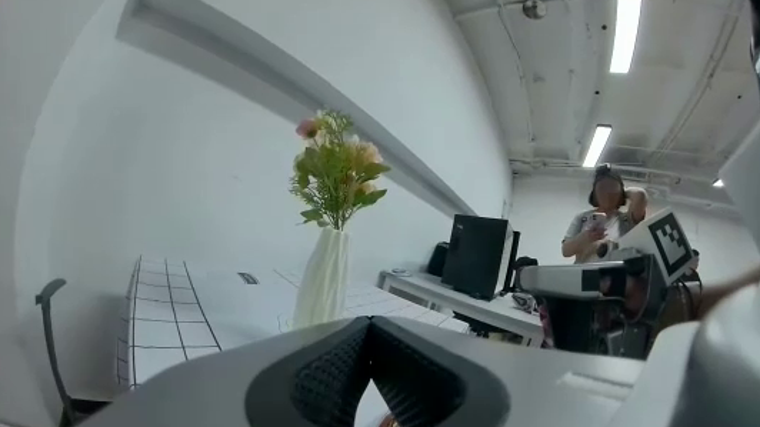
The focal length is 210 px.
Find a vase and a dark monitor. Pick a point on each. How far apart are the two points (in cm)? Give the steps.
Vase: pixel (322, 277), depth ≈ 28.1 cm
Dark monitor: pixel (477, 256), depth ≈ 125.3 cm
Gap across the image ≈ 75.4 cm
Depth gap = 125.3 - 28.1 = 97.2 cm
Straight-line distance = √(gap across the image² + depth gap²) = √(75.4² + 97.2²) = 123.0 cm
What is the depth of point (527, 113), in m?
2.528
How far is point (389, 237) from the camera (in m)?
1.416
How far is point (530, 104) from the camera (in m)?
2.449
